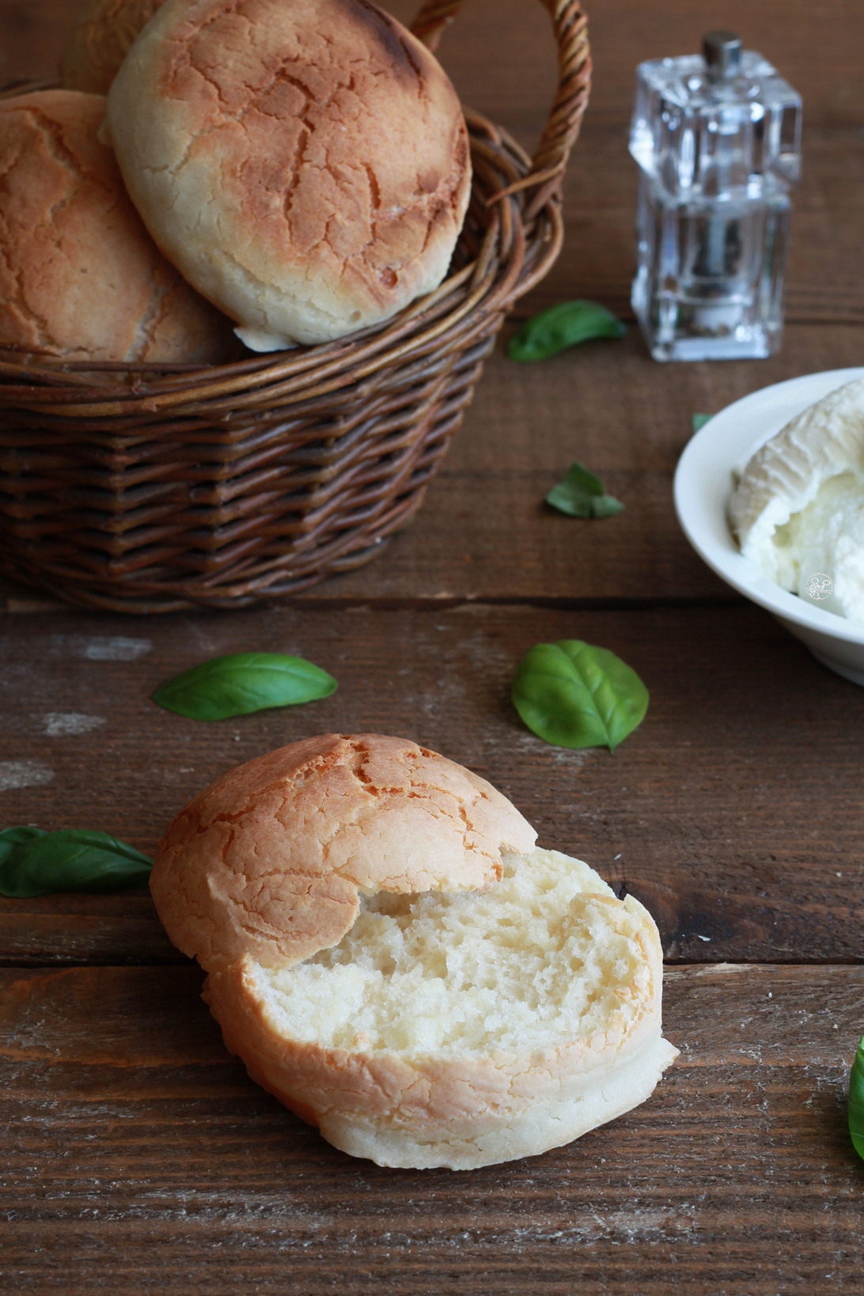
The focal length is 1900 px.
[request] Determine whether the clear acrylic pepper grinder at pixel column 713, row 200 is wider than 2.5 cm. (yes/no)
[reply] yes
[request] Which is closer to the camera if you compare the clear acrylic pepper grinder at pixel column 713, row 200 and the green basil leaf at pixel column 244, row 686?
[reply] the green basil leaf
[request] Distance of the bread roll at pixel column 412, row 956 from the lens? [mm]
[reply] ~360 mm
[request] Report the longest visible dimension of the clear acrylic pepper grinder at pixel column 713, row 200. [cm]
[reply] ~9.7 cm
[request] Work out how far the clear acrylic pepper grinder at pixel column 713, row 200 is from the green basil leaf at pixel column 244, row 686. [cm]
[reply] ~22.1 cm
